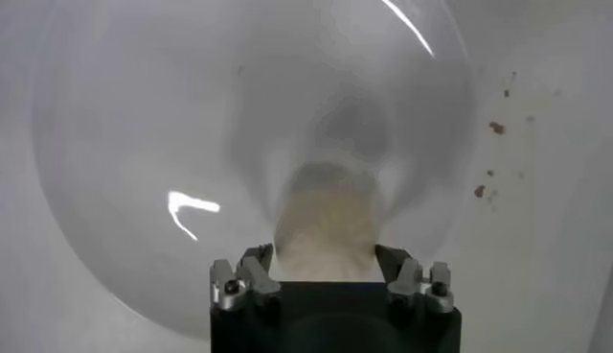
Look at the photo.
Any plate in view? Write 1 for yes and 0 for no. 1
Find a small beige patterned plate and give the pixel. I don't see the small beige patterned plate anywhere in the frame.
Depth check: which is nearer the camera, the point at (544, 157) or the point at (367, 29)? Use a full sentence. The point at (544, 157) and the point at (367, 29) differ in depth, and the closer of them is the point at (367, 29).
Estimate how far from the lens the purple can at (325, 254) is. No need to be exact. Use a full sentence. The camera can't see the purple can from here.
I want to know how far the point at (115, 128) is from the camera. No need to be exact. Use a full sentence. The point at (115, 128) lies at roughly 23 cm from the camera.
